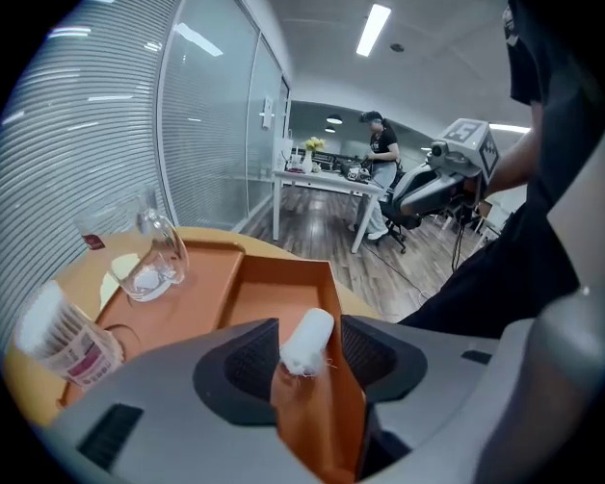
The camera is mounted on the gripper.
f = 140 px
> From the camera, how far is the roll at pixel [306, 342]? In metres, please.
Approximately 0.132 metres.
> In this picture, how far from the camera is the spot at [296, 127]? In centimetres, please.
Maybe 348.7 centimetres.
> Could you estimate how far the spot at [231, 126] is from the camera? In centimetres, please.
About 107.3 centimetres.
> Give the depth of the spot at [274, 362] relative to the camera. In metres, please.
Estimated at 0.082 metres.
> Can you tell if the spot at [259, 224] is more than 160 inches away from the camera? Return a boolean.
False
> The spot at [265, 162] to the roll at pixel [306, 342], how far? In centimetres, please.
Just about 253.0 centimetres.
